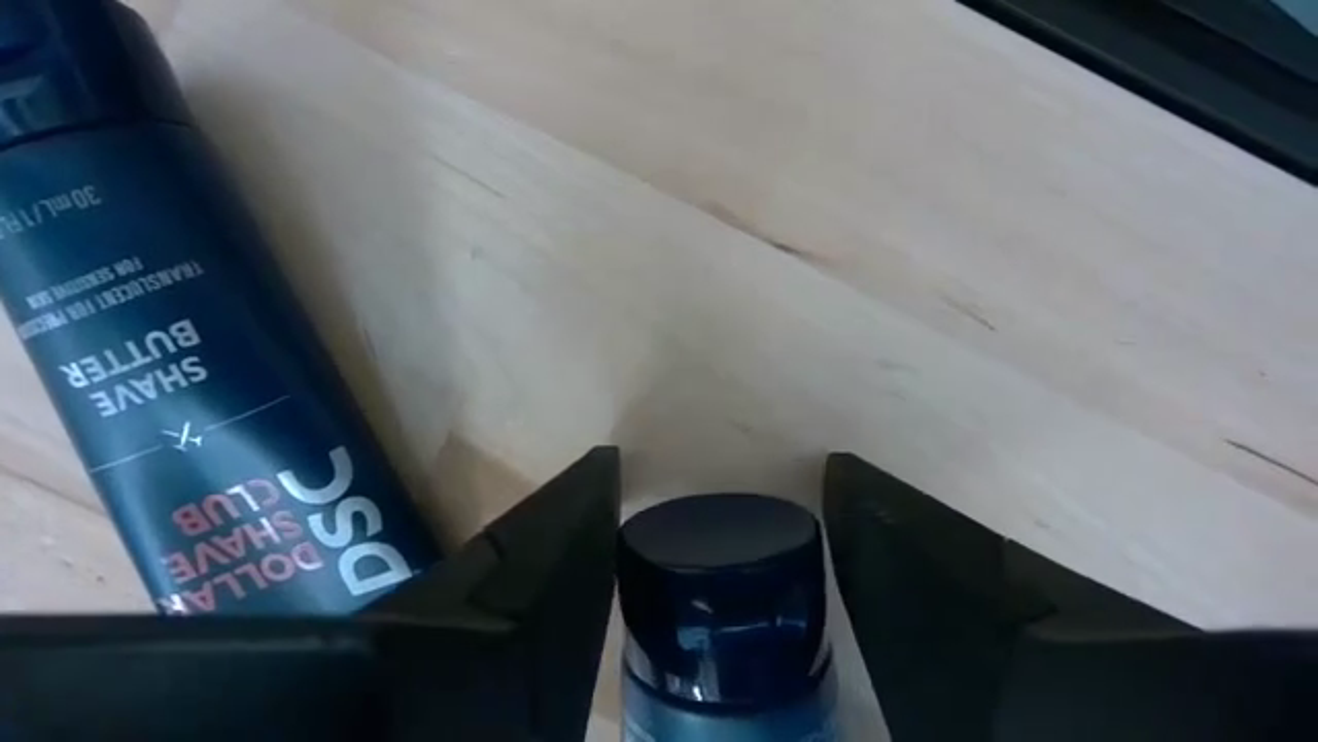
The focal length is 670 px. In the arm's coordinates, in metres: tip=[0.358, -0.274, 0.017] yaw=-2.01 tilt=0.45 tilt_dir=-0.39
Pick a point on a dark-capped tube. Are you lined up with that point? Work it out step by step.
Dark-capped tube: pixel (719, 606)
Spot straight below the gripper: (725, 492)
Error right in the picture: about -0.003 m
Error up in the picture: about -0.011 m
Picture right, in the arm's axes = (cos(yaw), sin(yaw)) = (cos(-2.01), sin(-2.01)) = (-0.425, -0.905)
Picture up, in the arm's axes = (-sin(yaw), cos(yaw)) = (0.905, -0.425)
Move = error right * picture right + error up * picture up = -0.003 * (-0.425, -0.905) + (-0.011) * (0.905, -0.425) = (-0.009, 0.007) m
New position = tip + move = (0.358, -0.274) + (-0.009, 0.007) = (0.349, -0.267) m
Length of the move = sqrt((-0.009)^2 + 0.007^2) = 0.011 m
Lined up (within 0.02 m)? 0.011 < 0.02, so yes
